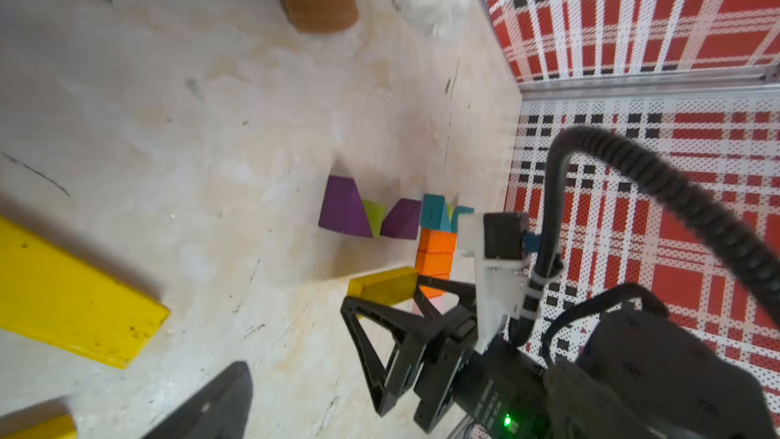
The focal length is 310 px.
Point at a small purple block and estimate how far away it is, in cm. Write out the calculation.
Pixel: (401, 222)
Edges: (398, 238), (405, 198)
Apparent span = sqrt((405 - 398)^2 + (238 - 198)^2) = 41 px
Real span: about 4.4 cm
Distance = focal length * real span / apparent span = 310 * 4.4 / 41 = 33.3 cm
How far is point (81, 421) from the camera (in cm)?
14.7
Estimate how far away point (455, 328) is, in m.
0.21
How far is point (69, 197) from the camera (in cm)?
13.3
